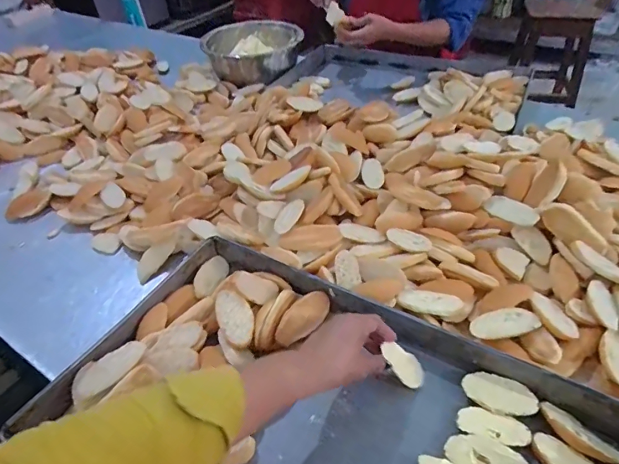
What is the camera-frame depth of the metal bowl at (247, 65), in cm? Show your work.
Edges: (200, 47), (304, 38)
True size across the line of sight ≈ 30.9 cm
Size in the image = √((304 - 200)² + (47 - 38)²) = 104 px
Focal length ≈ 430 px
Depth = focal length × true size / size in the image = 430 × 30.9 / 104 = 127.8 cm
